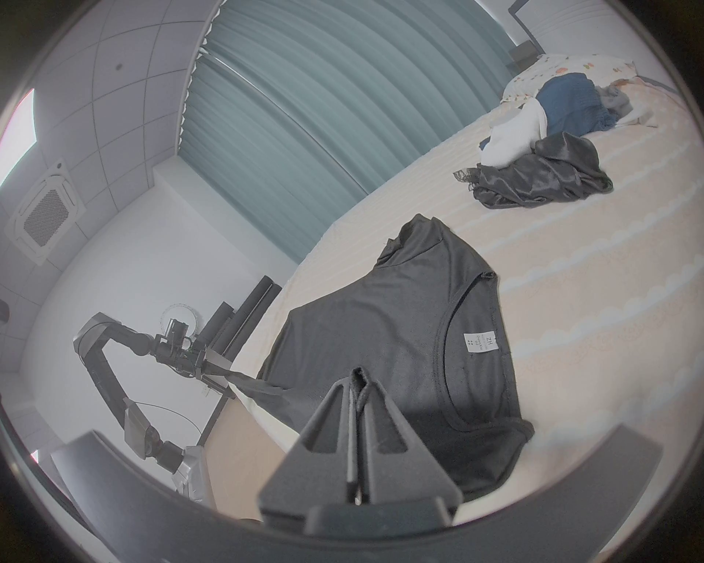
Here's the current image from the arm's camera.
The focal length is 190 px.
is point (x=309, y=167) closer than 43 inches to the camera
no

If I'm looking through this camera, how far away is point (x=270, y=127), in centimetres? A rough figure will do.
142 centimetres

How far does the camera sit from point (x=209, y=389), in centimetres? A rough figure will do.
185 centimetres

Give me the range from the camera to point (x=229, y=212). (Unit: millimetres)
2314 millimetres

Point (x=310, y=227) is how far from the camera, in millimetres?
2225 millimetres

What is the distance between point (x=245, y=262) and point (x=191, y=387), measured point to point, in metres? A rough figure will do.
1.80 metres

